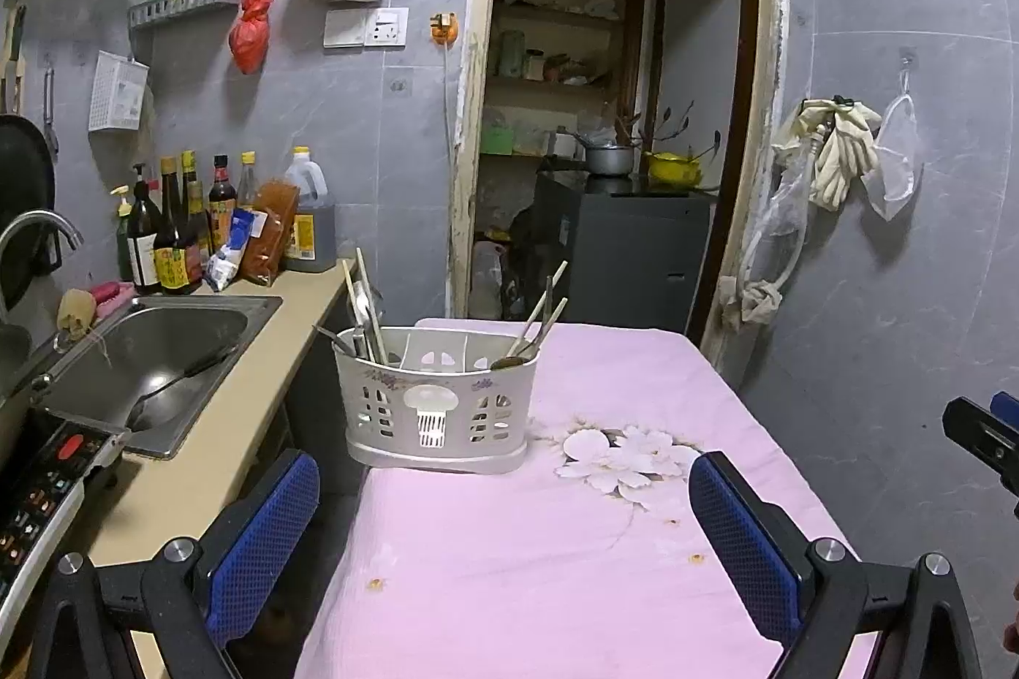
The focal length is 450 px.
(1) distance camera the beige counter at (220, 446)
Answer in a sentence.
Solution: The depth is 398 millimetres.
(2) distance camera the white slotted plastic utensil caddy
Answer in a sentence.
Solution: The depth is 387 millimetres.
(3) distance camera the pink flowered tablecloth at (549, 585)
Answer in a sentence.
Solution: The depth is 316 millimetres.
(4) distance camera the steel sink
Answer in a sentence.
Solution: The depth is 652 millimetres.
